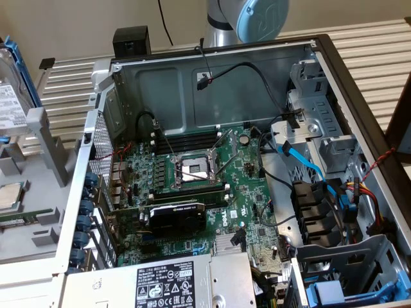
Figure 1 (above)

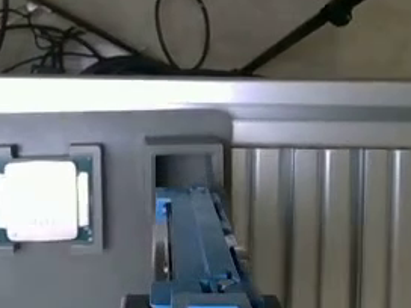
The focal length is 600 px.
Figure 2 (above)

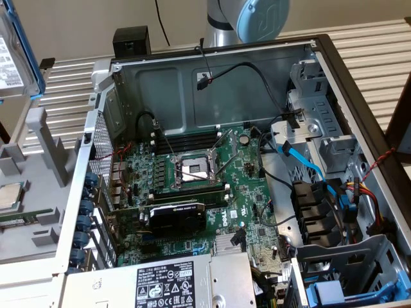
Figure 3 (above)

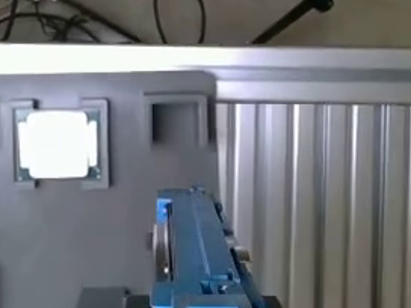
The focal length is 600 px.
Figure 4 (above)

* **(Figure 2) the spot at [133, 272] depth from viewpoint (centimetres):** 33
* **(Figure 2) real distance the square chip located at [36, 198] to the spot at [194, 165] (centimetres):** 8
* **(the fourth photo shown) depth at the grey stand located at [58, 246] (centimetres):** 40
